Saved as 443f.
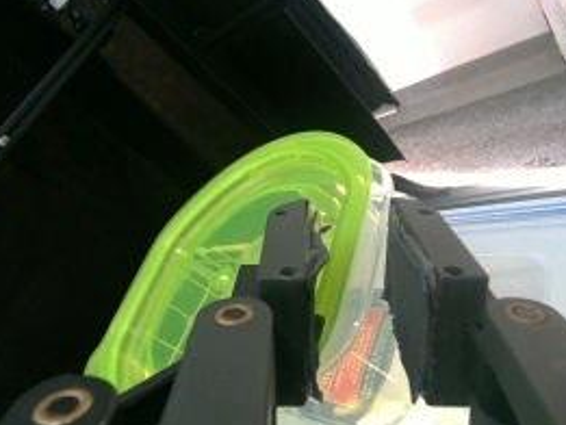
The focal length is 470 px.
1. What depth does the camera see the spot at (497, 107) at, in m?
1.55 m.
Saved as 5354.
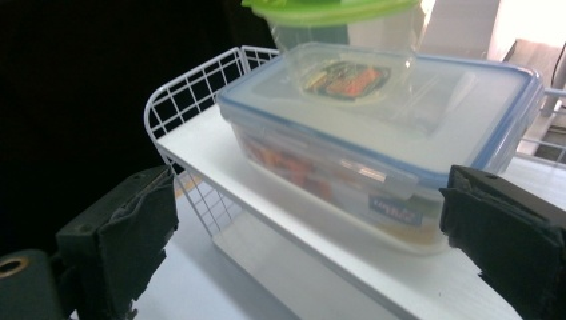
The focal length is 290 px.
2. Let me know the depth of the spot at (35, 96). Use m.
0.93 m.
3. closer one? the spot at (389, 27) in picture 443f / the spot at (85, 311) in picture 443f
The spot at (85, 311) in picture 443f.
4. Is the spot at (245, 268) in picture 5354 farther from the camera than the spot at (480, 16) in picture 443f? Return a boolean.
False
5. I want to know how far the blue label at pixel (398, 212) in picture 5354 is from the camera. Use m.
0.16 m.
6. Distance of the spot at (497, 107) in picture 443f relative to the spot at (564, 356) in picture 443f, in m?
1.69 m.
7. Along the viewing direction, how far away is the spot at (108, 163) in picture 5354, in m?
1.16 m.
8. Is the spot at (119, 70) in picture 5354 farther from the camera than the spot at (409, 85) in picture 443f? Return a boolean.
False
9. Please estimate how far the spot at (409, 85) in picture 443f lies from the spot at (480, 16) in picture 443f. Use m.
0.42 m.
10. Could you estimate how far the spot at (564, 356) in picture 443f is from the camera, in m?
0.06 m.
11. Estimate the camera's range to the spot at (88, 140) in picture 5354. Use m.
1.09 m.
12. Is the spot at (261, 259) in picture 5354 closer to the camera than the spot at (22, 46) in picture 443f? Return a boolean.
True
